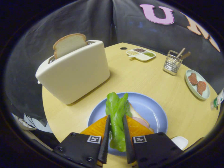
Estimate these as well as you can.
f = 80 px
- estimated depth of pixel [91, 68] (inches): 8.4
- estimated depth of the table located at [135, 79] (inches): 11.6
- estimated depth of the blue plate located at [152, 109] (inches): 7.1
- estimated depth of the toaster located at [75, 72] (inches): 7.2
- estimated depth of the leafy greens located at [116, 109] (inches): 5.4
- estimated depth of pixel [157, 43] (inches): 17.9
